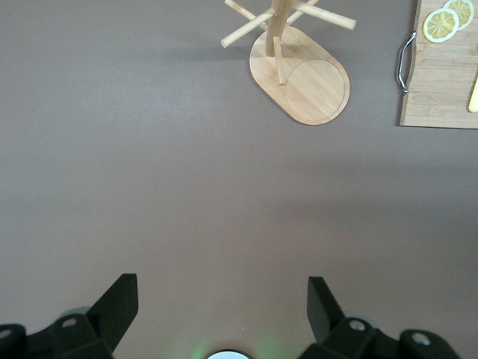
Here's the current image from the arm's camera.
Input: From fingertips to the post @ (276, 26), what's the distance?
[1] 21 in
[2] 15 in
Output: 2
